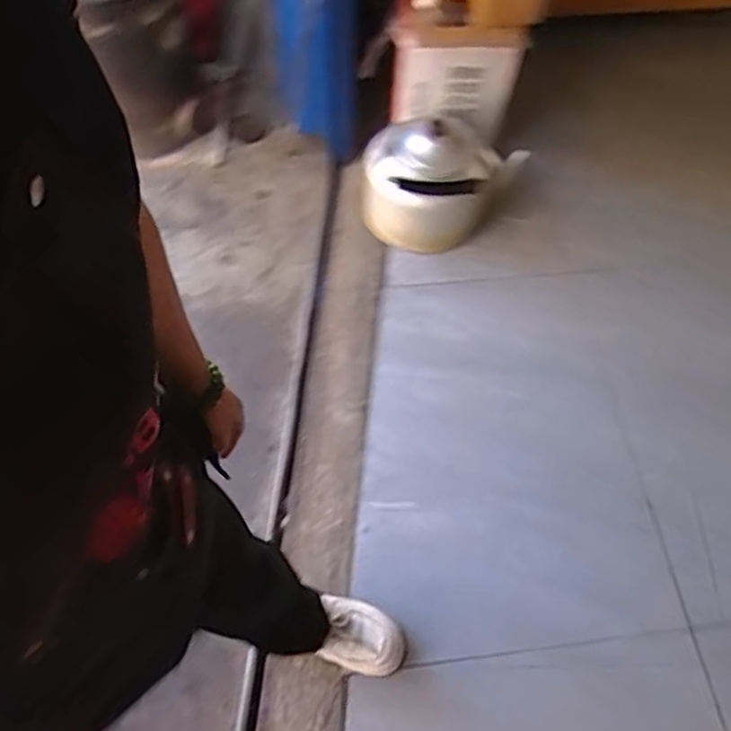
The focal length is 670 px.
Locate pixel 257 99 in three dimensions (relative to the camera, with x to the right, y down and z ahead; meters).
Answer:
(-0.296, -0.729, 1.848)

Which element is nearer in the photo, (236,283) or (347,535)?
(347,535)

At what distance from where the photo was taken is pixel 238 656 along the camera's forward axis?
3.913 ft

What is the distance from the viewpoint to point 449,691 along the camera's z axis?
3.784ft

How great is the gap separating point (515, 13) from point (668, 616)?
1199 mm

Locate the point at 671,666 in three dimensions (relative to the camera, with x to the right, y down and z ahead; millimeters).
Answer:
(538, 531, 1188)

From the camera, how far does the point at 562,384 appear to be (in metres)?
1.430

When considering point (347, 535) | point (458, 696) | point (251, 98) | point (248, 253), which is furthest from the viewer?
point (251, 98)

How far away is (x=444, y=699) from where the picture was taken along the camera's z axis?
1.148 m

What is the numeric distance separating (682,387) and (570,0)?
1165 millimetres

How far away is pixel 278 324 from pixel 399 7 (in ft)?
2.402

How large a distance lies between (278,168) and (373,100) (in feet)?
0.974

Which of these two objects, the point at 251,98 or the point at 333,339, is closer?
the point at 333,339

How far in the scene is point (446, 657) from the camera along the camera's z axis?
1.176 metres

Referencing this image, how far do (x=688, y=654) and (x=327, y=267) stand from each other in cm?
108.0

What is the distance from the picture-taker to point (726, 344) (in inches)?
57.84

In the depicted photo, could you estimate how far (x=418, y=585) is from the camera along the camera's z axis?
123.8cm

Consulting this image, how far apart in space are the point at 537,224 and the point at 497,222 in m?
0.091

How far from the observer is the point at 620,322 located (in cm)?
148.5

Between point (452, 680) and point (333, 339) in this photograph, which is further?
point (333, 339)

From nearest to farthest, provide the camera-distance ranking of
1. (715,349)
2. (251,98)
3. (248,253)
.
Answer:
(715,349) < (248,253) < (251,98)

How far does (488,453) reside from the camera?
1.367 m

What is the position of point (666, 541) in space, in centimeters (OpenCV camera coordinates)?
(57.0, 33.2, 127.8)
